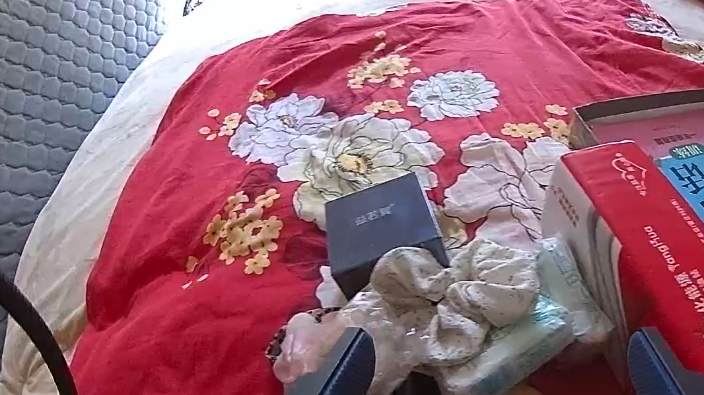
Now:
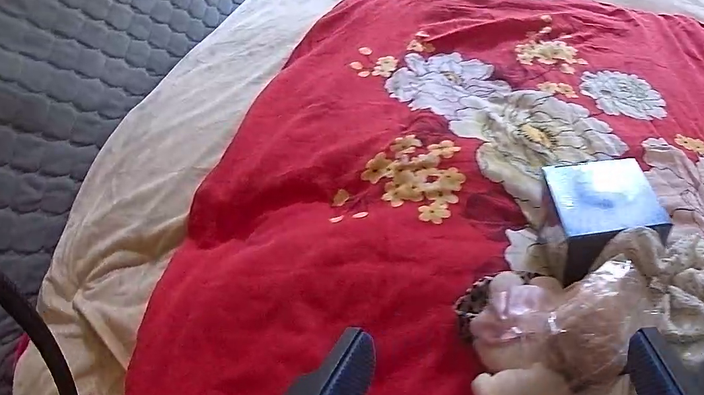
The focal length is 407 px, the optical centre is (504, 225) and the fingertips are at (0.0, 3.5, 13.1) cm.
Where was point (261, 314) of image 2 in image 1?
[137, 381]
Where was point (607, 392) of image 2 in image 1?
out of view
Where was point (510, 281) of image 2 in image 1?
[301, 322]
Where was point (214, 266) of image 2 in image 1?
[104, 346]
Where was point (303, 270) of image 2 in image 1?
[160, 337]
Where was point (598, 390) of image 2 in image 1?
out of view
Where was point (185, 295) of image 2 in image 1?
[87, 375]
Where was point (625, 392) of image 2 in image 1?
out of view
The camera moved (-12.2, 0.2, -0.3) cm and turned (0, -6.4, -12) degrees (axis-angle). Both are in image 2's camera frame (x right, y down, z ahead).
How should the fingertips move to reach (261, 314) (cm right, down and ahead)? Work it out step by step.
Match in image 1: (137, 381)
Lens distortion: too large to triangulate
Depth ≈ 24.2 cm
Right of the camera ≈ -16.9 cm
Down from the camera ≈ 6.2 cm
From the fingertips = (right, down, depth) - fingertips = (-16.9, 6.2, 24.2) - (0.0, 3.5, 13.1) = (-16.9, 2.7, 11.1) cm
Between the fingers? no
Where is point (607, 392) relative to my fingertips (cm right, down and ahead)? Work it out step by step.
Match in image 1: out of view, so can't triangulate
Depth ≈ 20.8 cm
Right of the camera ≈ 5.7 cm
Down from the camera ≈ 9.3 cm
From the fingertips = (right, down, depth) - fingertips = (5.7, 9.3, 20.8) - (0.0, 3.5, 13.1) = (5.7, 5.8, 7.7) cm
Between the fingers? no
